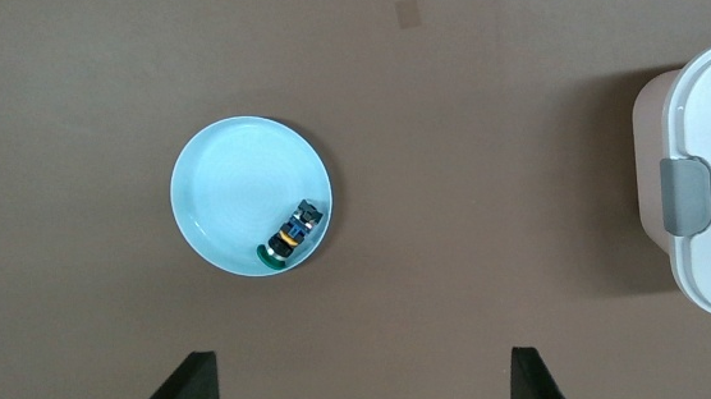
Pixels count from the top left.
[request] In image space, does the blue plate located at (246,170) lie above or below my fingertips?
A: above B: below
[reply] A
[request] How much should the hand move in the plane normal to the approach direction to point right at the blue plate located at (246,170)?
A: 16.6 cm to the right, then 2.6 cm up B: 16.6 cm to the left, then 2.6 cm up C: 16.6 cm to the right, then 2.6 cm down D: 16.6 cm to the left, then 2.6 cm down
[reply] B
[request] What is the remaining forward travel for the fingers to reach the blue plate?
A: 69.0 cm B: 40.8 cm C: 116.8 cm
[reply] B
